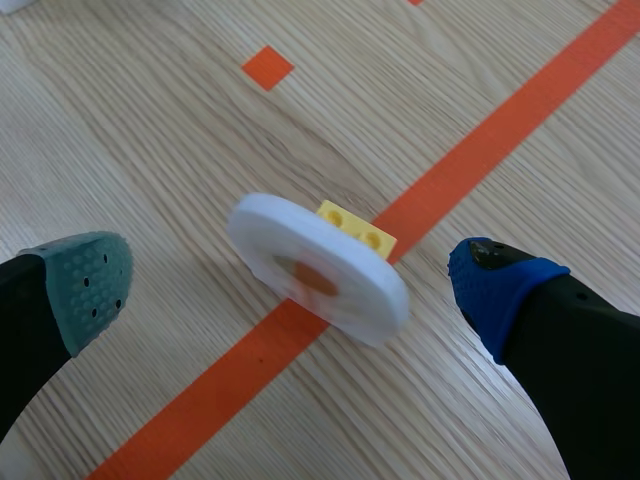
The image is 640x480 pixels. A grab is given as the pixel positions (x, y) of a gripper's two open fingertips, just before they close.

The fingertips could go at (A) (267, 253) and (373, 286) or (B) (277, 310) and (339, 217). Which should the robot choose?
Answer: B

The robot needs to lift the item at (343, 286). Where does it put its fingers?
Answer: [[290, 317], [347, 224]]

